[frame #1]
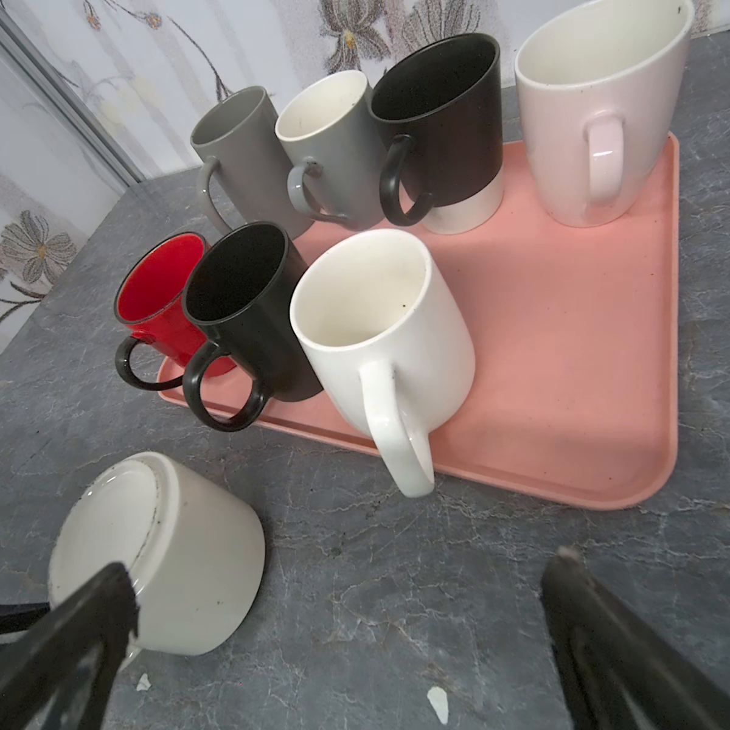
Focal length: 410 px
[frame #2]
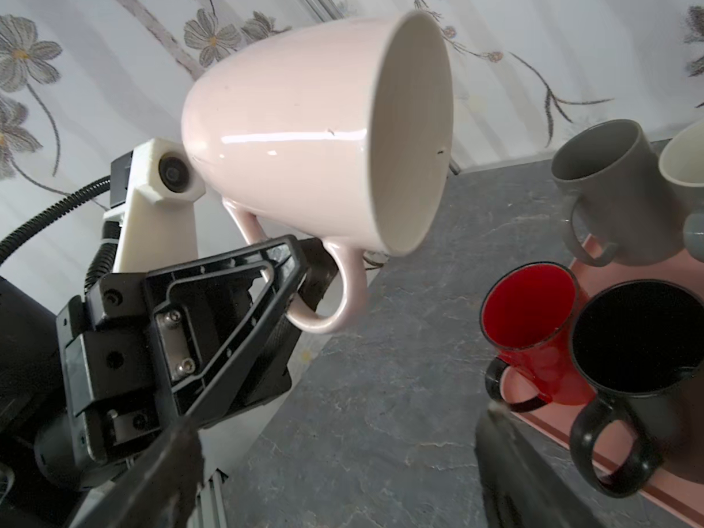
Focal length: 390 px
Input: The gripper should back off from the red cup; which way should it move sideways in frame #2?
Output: left
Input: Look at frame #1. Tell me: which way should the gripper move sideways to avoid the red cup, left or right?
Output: right
